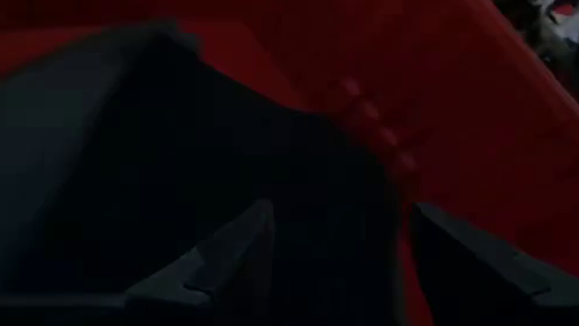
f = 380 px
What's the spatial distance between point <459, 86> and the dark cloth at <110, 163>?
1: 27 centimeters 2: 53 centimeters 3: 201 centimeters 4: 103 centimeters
1: 27 centimeters
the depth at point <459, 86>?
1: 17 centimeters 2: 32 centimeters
2: 32 centimeters
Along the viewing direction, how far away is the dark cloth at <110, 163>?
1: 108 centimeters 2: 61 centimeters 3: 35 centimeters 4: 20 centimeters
4: 20 centimeters
